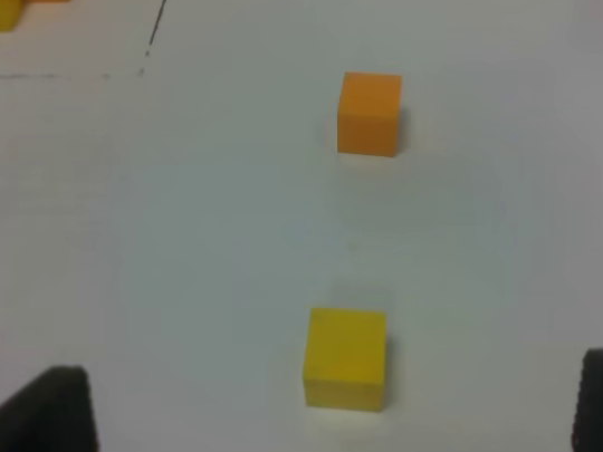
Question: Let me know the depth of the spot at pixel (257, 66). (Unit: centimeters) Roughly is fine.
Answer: 44 centimeters

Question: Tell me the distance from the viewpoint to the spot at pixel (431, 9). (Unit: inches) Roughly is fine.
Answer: 19 inches

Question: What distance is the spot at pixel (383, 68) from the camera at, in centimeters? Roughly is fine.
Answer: 44 centimeters

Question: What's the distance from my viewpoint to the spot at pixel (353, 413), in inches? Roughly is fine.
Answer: 12 inches

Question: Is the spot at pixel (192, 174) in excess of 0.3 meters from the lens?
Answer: yes

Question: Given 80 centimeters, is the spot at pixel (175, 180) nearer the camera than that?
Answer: yes

